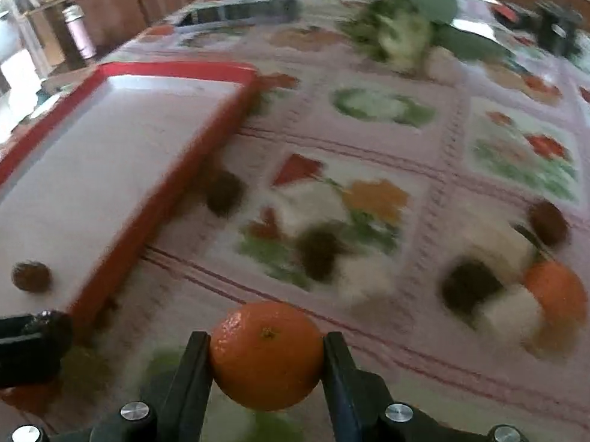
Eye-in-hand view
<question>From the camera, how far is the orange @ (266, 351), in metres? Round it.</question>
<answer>Depth: 0.10 m.</answer>
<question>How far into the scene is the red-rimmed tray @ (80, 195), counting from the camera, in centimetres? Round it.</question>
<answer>Maybe 26 cm.</answer>
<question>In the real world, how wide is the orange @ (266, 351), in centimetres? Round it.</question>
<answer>Around 3 cm across.</answer>
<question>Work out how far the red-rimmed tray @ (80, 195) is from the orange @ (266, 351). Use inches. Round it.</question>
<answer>I get 9 in.</answer>
